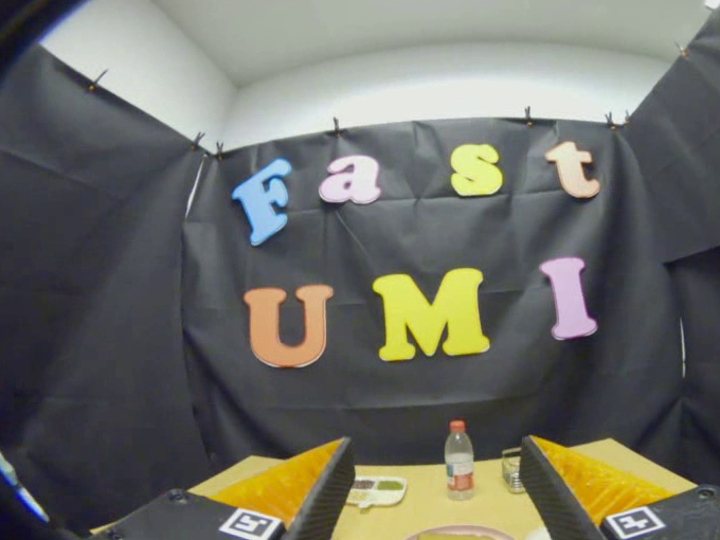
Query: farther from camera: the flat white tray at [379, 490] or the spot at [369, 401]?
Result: The spot at [369, 401] is deeper.
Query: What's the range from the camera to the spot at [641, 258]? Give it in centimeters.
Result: Depth: 88.6 centimeters.
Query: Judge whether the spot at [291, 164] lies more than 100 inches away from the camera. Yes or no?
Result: No
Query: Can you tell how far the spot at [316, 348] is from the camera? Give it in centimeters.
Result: The camera is 108.1 centimeters from the spot at [316, 348].
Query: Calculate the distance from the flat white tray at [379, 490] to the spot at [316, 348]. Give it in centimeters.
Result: Straight line: 55.2 centimeters.
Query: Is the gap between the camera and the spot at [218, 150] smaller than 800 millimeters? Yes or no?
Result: No
